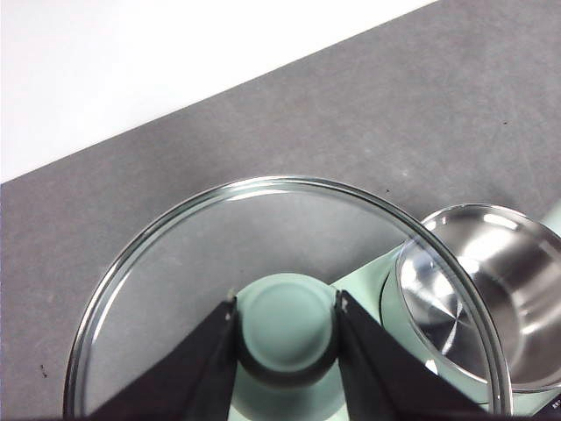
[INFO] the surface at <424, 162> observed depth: 55.9 centimeters.
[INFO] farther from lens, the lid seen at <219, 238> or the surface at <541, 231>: The lid seen at <219, 238>.
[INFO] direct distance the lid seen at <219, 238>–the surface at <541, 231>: 33.2 centimeters.
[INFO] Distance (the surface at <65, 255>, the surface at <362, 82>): 49.8 centimeters.
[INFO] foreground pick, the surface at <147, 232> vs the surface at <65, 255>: The surface at <147, 232>.
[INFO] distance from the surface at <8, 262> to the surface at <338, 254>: 40.8 centimeters.
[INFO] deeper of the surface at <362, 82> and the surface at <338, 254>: The surface at <362, 82>.
